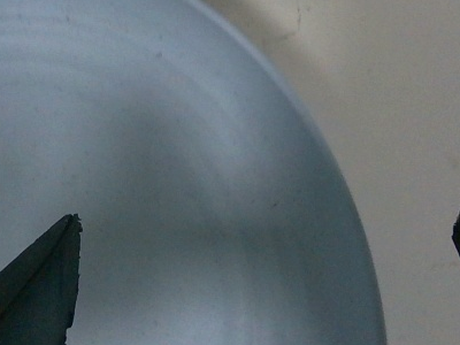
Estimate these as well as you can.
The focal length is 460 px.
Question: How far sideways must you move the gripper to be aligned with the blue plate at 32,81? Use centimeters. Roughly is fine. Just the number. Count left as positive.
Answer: 7

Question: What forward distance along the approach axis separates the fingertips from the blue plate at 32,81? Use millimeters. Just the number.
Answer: 62

